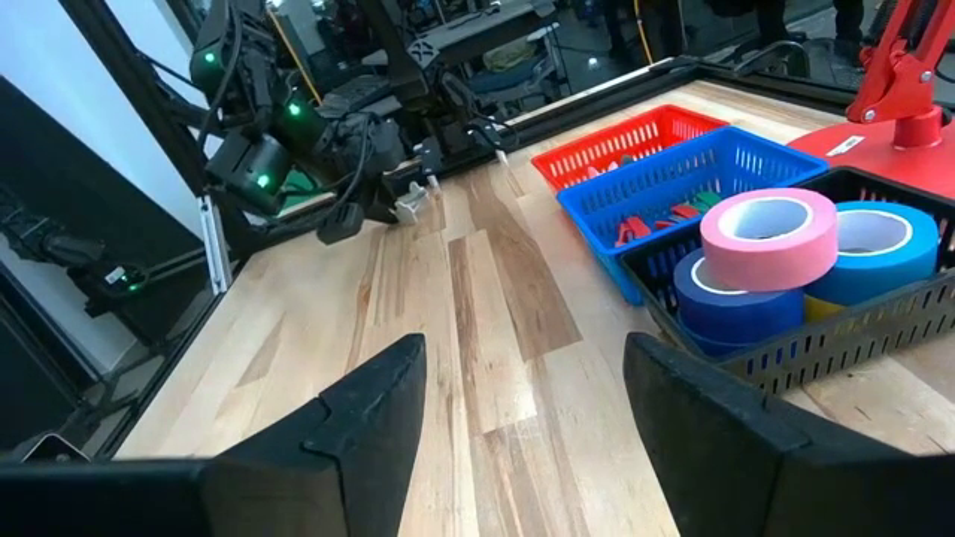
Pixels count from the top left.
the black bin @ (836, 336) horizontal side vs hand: right
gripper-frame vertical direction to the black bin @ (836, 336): down
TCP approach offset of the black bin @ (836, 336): 96 mm
